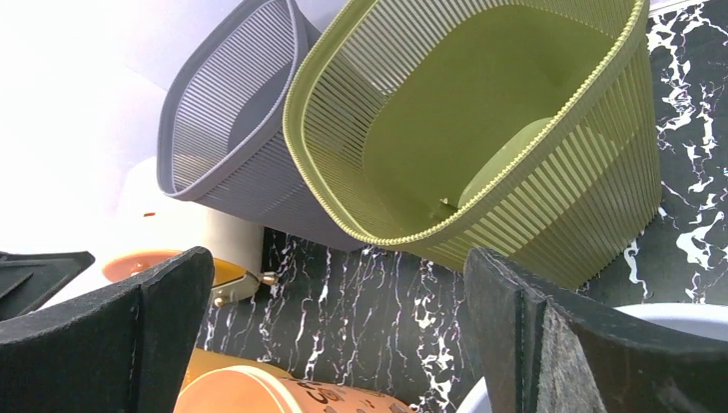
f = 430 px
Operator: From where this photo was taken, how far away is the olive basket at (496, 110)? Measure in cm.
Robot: That's 50.6 cm.
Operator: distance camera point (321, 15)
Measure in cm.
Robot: Depth: 67.0 cm.
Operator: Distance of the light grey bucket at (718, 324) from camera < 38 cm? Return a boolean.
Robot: true
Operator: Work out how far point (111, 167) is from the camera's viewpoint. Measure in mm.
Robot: Somewhere near 854 mm.
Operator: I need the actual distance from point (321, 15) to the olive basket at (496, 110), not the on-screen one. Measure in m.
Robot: Straight line: 0.332 m.
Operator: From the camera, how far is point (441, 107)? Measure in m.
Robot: 0.482 m or so.
